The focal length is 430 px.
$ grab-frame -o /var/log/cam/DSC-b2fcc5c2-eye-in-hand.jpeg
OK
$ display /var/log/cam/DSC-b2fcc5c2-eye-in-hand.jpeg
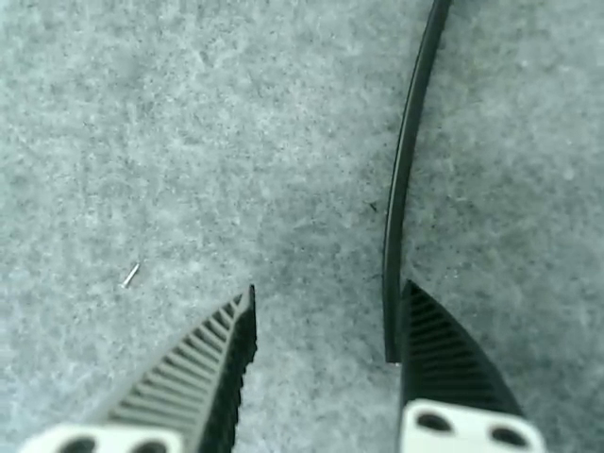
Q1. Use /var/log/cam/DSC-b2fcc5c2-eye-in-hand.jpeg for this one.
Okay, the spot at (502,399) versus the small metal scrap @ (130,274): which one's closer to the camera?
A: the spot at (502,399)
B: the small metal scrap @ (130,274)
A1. A: the spot at (502,399)

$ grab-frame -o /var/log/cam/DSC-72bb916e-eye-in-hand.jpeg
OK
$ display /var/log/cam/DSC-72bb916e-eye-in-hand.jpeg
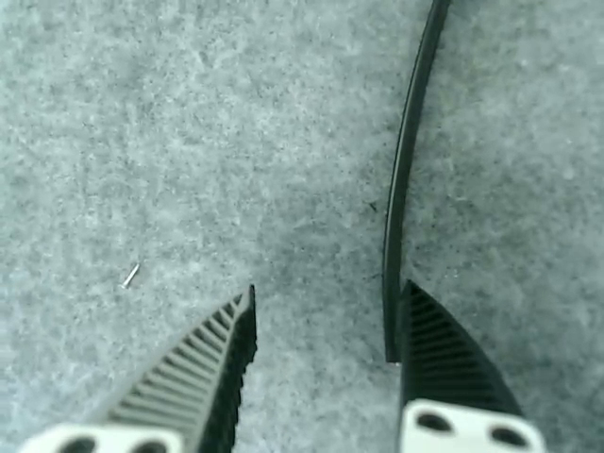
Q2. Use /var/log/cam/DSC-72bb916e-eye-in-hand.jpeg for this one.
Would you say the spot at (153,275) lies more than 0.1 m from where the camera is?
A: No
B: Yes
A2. B: Yes

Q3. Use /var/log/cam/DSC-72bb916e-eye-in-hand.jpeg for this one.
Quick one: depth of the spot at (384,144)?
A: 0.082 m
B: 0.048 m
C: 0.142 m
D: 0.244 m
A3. C: 0.142 m

